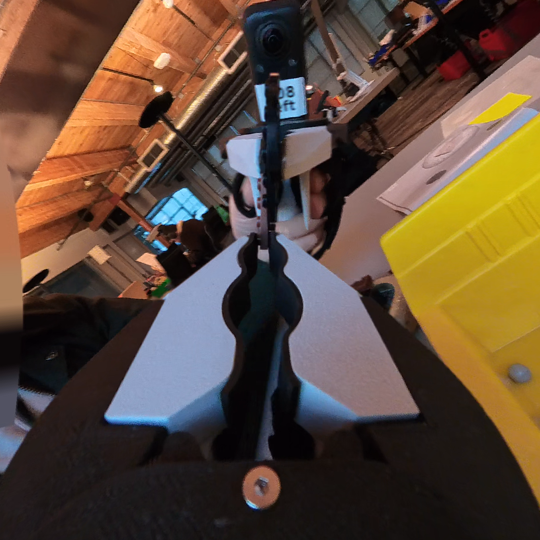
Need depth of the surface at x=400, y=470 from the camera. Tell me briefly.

Estimated at 53mm.

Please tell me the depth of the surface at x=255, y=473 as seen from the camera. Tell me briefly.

Close to 53mm.

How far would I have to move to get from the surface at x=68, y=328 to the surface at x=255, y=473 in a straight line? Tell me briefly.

~476mm

